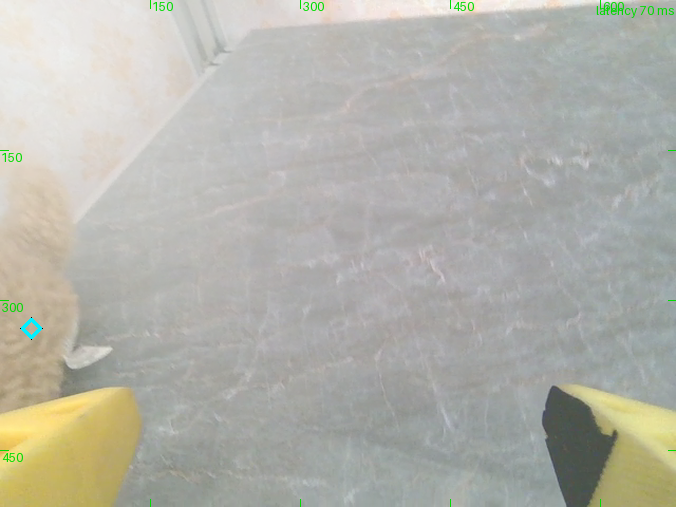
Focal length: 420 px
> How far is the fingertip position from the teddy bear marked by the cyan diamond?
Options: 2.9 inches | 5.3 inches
5.3 inches
